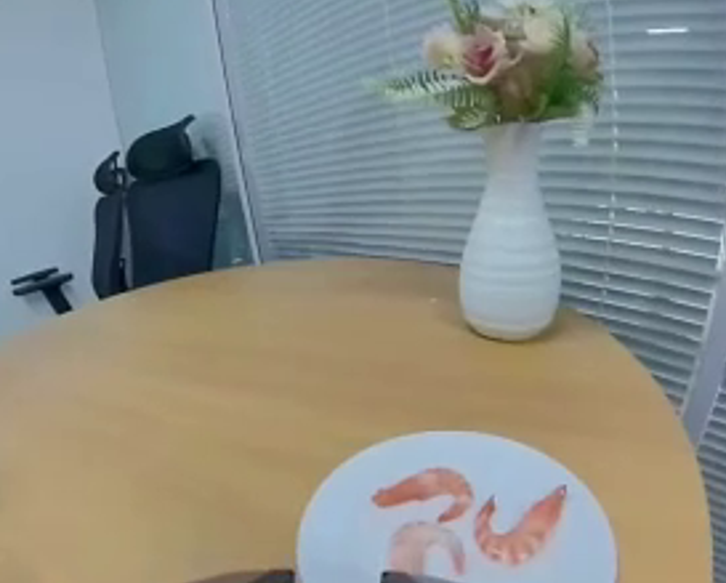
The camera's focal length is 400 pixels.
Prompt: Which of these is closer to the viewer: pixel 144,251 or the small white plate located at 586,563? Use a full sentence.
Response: Comparing pixel 144,251 and the small white plate located at 586,563, the smaller distance from the camera belongs to the small white plate located at 586,563.

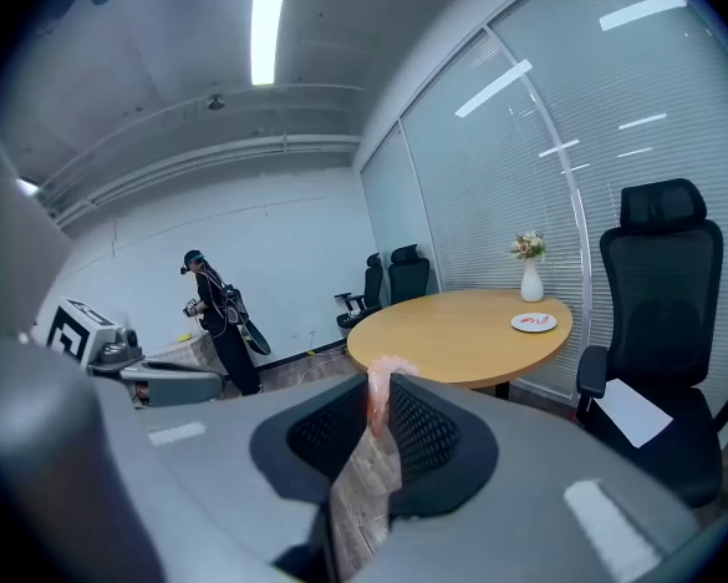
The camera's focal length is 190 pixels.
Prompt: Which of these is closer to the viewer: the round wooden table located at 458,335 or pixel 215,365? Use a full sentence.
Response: Comparing the round wooden table located at 458,335 and pixel 215,365, the smaller distance from the camera belongs to the round wooden table located at 458,335.

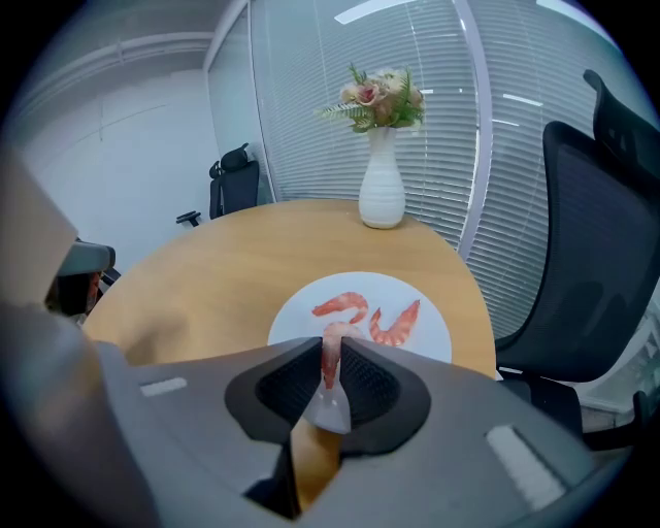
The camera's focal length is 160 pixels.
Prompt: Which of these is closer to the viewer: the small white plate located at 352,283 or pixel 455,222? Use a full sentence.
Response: Comparing the small white plate located at 352,283 and pixel 455,222, the smaller distance from the camera belongs to the small white plate located at 352,283.

